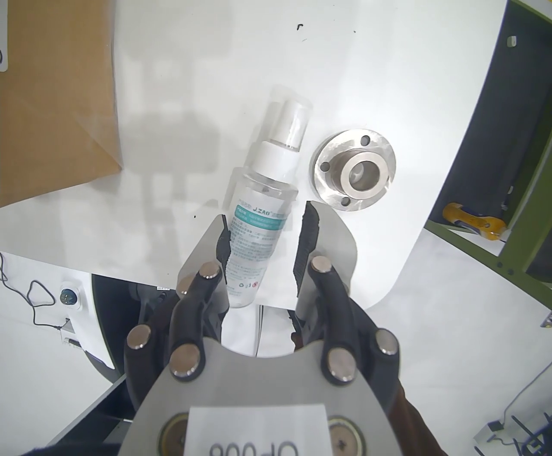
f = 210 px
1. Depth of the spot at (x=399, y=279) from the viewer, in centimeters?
approximately 90.5 cm
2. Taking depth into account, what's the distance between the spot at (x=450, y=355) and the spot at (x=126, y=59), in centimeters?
approximately 168.4 cm
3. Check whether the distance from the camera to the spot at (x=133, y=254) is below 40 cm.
yep
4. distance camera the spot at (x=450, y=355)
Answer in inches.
approximately 41.7 in
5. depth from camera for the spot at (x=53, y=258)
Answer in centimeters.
approximately 18.6 cm
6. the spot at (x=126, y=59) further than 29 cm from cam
nope
